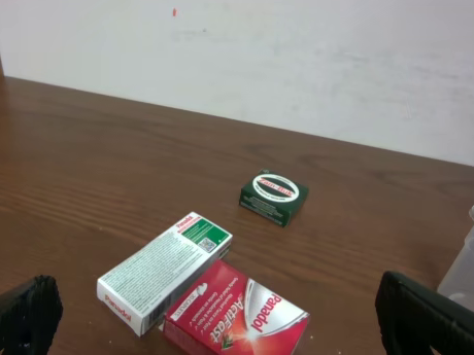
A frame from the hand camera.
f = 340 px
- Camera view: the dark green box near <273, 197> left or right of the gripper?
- Right
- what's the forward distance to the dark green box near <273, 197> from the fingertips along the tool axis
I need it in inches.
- Approximately 10.3 inches
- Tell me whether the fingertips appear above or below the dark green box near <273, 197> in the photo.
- Below
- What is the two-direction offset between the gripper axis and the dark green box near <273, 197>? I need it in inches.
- Right 2.8 inches and down 4.8 inches
